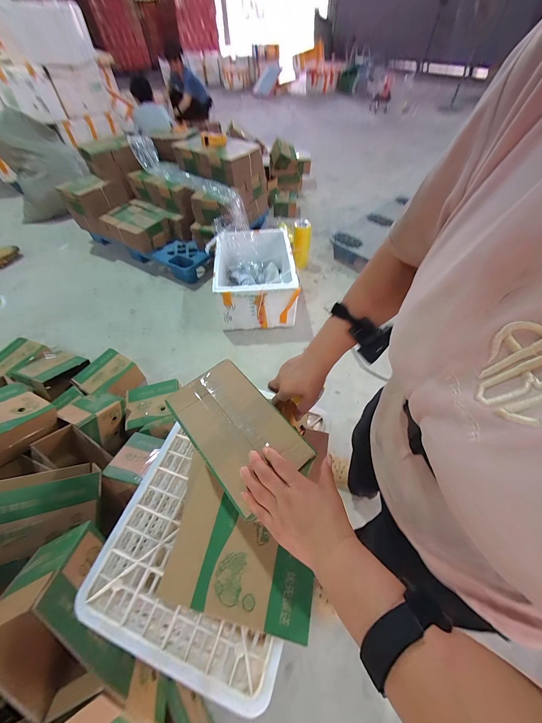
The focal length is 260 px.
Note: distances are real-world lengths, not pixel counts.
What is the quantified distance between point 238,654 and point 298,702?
0.610 meters

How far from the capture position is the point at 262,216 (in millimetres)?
2541

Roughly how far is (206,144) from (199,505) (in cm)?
275.1

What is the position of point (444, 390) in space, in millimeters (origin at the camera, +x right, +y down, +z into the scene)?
(121, 20, 181)

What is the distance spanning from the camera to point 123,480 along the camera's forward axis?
0.769m

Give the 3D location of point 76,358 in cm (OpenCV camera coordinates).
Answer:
(-103.5, -1.8, 137.4)

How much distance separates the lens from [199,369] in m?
1.470

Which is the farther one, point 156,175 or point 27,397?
point 156,175

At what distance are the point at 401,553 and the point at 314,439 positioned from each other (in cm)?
25.7

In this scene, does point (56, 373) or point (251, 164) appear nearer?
point (56, 373)

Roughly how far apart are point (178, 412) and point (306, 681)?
3.149 ft

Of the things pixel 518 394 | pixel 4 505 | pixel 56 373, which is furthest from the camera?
pixel 56 373

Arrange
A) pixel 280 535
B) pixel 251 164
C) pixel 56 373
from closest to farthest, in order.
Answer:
1. pixel 280 535
2. pixel 56 373
3. pixel 251 164

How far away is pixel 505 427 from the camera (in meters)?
0.142

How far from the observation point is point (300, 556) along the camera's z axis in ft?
0.959

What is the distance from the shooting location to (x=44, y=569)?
534 mm

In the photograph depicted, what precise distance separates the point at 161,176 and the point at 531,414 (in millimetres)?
2944

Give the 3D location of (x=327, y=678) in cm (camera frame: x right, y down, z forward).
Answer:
(16.5, 92.9, 75.9)

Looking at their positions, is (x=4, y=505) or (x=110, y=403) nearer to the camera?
(x=4, y=505)

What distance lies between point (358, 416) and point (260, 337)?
2.382 feet

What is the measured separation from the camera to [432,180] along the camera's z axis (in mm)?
232

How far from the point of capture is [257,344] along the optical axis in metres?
1.564

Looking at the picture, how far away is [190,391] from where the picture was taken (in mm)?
445
